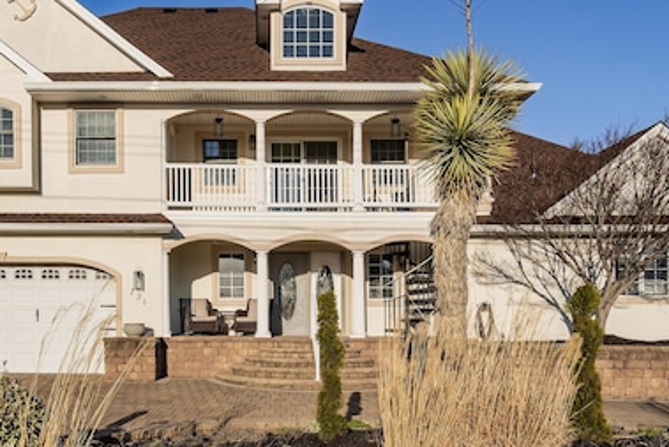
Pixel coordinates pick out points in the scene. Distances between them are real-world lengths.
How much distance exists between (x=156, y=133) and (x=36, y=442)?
10.7 m

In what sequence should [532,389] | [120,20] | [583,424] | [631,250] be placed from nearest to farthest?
[532,389], [583,424], [631,250], [120,20]

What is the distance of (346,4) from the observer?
1605 cm

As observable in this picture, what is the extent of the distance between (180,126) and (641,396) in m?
11.8

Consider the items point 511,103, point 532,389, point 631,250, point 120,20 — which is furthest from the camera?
point 120,20

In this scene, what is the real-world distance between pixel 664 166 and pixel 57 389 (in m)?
12.2

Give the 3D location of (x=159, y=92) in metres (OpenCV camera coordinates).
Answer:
(-3.93, -2.93, 14.54)

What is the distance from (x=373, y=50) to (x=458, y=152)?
863cm

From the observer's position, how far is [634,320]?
50.7ft

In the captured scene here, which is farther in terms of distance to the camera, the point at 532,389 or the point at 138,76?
the point at 138,76

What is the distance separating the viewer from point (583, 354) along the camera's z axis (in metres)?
7.10

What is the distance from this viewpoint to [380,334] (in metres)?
16.5

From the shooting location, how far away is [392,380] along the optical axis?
539 centimetres

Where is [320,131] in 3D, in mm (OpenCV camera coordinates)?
(-382, -2383, 17041)

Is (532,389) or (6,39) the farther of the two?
(6,39)

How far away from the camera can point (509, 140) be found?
10.3m

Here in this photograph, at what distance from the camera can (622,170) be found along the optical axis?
13.6 meters

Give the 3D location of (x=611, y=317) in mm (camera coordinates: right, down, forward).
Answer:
(6342, 2148, 15433)

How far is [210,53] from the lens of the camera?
16632 mm

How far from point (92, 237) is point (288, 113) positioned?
17.3 ft

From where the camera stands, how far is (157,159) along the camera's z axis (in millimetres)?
15025

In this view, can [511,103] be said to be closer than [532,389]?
No

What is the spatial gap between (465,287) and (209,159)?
9258 millimetres
